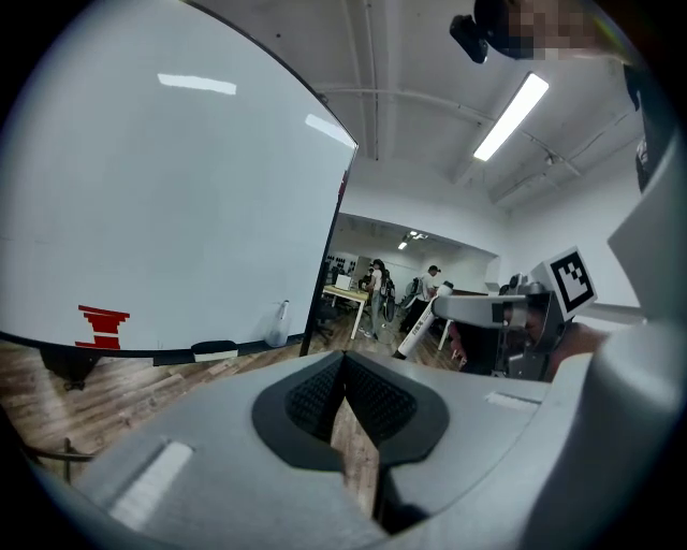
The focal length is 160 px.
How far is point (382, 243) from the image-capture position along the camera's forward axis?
4577 millimetres

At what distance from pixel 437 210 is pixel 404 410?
3.20 meters

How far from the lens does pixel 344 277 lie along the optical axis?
119.77 inches

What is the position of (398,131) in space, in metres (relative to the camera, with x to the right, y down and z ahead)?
(0.912, -2.236, 2.044)

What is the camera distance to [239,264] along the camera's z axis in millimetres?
392

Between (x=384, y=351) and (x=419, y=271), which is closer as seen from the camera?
(x=384, y=351)

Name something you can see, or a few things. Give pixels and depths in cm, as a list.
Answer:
- spray bottle (280, 323): 49.7 cm

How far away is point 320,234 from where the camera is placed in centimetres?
61.1

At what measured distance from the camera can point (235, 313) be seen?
403 mm

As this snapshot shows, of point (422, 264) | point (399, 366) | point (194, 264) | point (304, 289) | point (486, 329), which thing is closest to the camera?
point (399, 366)

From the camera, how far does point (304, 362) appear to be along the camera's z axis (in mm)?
87

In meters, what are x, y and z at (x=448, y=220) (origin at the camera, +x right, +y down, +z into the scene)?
(1.876, -0.886, 2.498)

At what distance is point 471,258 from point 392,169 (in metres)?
2.69

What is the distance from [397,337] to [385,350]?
868 mm

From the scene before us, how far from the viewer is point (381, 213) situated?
8.961ft

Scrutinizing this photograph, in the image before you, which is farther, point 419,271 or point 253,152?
point 419,271

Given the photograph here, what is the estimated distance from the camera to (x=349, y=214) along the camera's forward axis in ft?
9.39

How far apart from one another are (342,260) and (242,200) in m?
4.23
